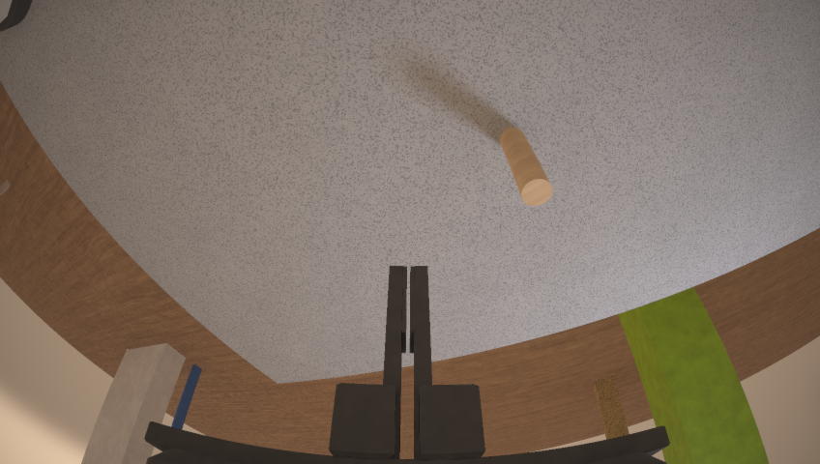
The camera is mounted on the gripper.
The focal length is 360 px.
The spot at (750, 62) within 20 inches of the fingers' ends?
yes
To grab the cylinder, do I steer left or right?
right
Is the spot at (72, 79) within a radius of 8 inches around the gripper fingertips?
no
In image terms, is the spot at (656, 143) left of the end effector?
no
